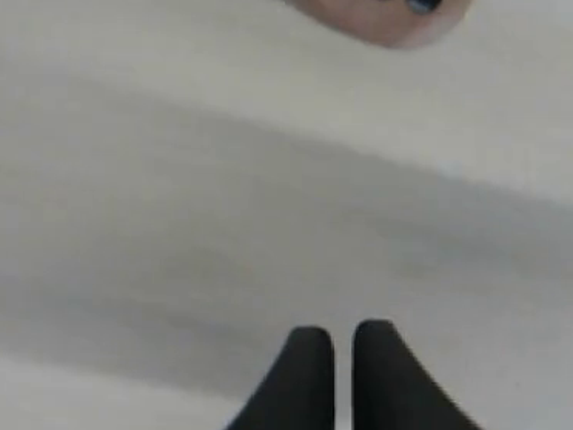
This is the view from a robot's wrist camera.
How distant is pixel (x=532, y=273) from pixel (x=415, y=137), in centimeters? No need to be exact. 4 centimeters
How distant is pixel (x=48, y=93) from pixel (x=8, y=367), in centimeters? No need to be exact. 6 centimeters
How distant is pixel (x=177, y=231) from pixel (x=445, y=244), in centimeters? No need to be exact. 6 centimeters
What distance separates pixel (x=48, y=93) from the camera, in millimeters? 141 millimeters
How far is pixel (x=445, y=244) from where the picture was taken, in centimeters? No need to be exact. 16 centimeters
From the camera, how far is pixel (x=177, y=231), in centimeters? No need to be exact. 15 centimeters
